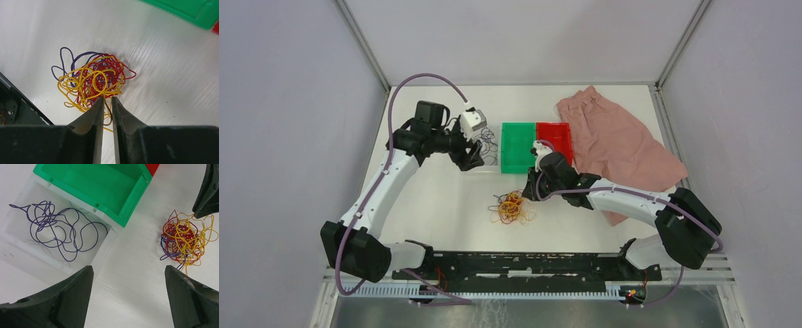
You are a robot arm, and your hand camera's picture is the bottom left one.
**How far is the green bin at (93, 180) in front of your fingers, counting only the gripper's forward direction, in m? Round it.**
About 0.26 m, forward only.

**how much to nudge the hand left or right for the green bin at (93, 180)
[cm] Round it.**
8 cm left.

